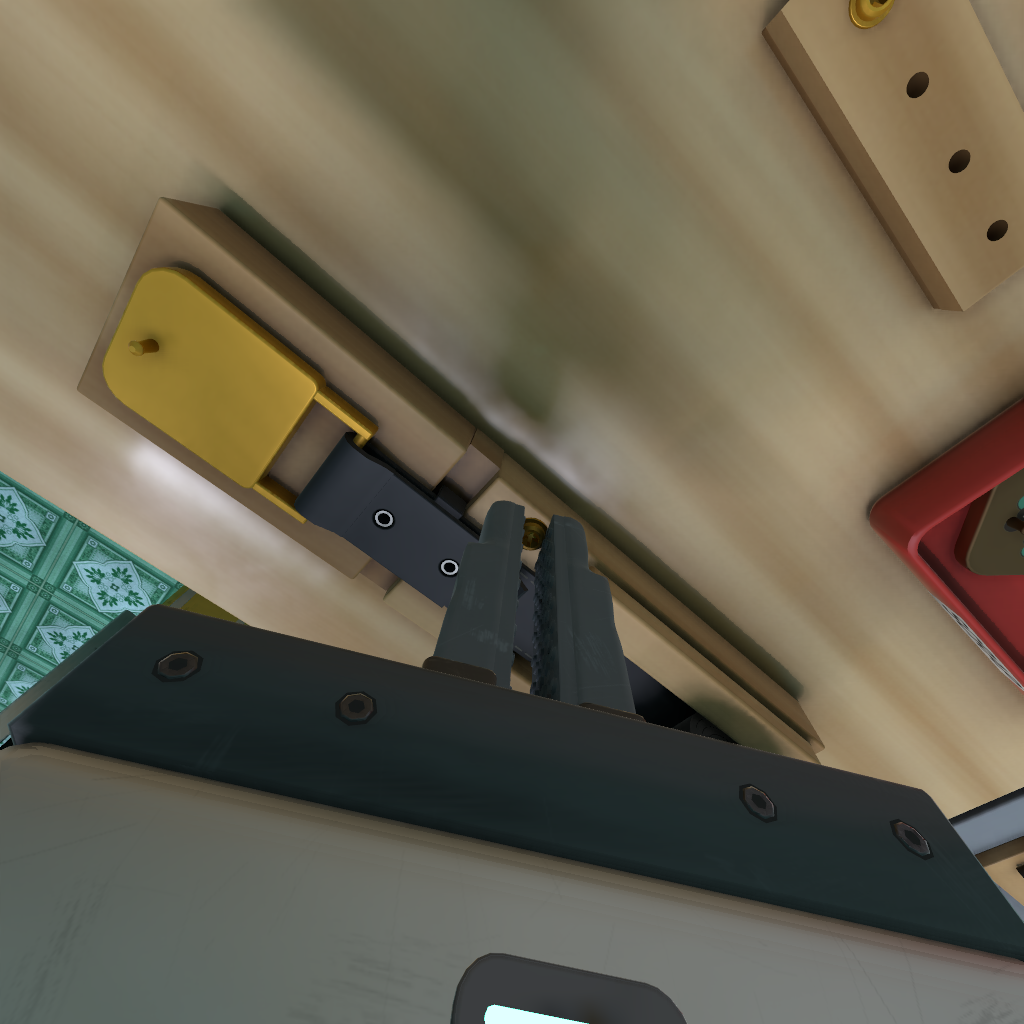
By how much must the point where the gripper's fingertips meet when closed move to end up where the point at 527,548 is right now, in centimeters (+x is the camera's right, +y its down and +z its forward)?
(-0.1, 0.4, -0.1)

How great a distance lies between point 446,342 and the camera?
0.189m

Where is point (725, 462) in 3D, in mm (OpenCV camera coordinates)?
(91, -21, 204)

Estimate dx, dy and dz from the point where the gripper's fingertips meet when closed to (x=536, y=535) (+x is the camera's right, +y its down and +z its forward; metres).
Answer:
(0.002, 0.000, -0.003)

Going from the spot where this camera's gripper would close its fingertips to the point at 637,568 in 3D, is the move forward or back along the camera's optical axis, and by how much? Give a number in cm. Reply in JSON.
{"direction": "forward", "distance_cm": 7.1}

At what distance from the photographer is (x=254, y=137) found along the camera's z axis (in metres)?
0.163

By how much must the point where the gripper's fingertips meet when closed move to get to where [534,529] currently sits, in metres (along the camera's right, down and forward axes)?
(0.001, -0.002, -0.004)

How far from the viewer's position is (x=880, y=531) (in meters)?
0.201

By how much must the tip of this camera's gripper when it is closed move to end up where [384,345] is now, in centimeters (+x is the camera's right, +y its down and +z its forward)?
(-5.7, -7.4, 3.9)

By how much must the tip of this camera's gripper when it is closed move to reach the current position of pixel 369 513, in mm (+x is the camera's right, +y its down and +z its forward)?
(-60, -7, 29)

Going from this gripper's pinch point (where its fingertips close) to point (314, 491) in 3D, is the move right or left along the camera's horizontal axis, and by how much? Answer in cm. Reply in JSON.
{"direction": "left", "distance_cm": 7.8}

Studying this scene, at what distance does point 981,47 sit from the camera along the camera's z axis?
133 millimetres

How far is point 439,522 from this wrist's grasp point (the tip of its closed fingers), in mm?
45

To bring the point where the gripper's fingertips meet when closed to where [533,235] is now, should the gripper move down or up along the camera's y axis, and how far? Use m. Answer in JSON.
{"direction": "up", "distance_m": 0.107}

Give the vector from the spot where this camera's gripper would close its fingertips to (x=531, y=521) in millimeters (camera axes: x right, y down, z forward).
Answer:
(0, -5, -2)

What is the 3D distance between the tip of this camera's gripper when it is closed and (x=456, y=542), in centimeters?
4.3

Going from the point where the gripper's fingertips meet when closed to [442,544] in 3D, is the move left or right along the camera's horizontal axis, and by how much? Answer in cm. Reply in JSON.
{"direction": "left", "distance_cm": 3.3}
